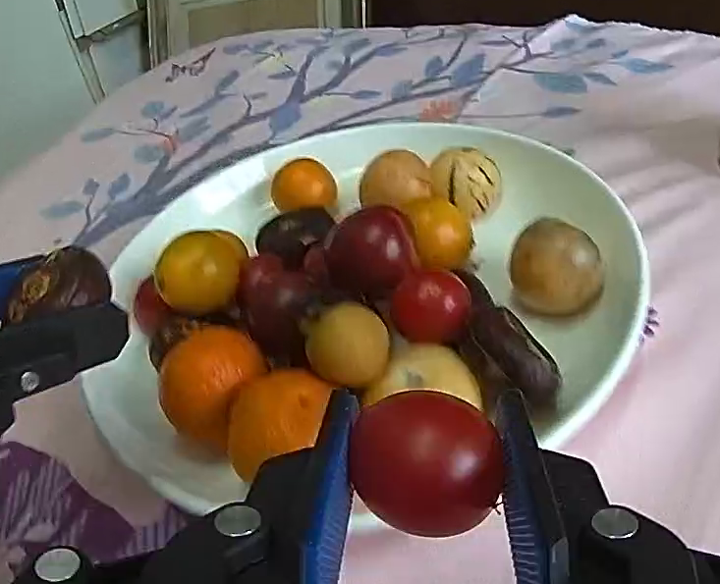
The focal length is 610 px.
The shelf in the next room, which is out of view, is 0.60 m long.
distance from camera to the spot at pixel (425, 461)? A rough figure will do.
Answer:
Around 10 cm.
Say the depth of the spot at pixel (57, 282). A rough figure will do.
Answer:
Around 17 cm.
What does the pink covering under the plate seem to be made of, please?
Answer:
Fabric
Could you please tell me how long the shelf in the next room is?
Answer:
0.60 m
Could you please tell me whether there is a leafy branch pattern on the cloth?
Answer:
Yes, the cloth has a leafy branch pattern.
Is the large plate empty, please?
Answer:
No, the plate has many fruits and similar items on it.
